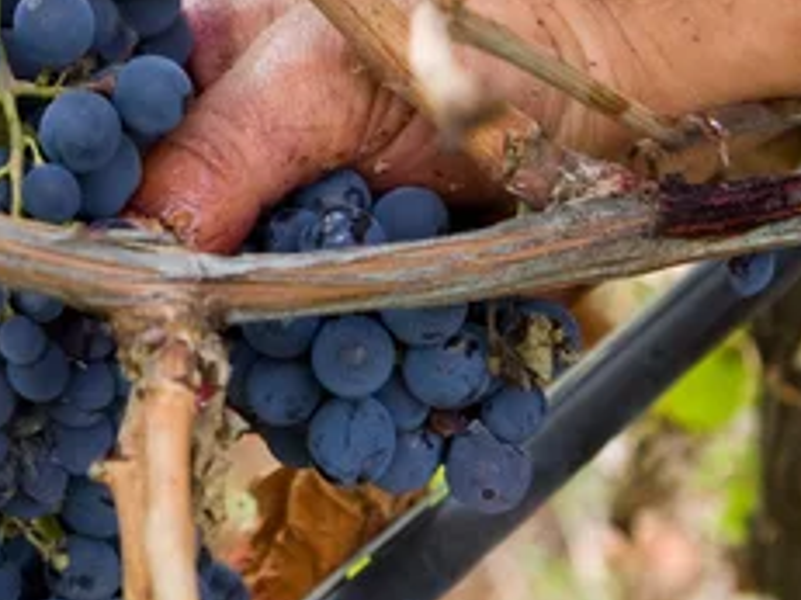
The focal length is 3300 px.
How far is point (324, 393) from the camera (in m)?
0.59
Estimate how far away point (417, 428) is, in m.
0.59
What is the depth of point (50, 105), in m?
0.57
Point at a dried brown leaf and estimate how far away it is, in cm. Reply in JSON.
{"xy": [310, 535], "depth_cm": 71.4}
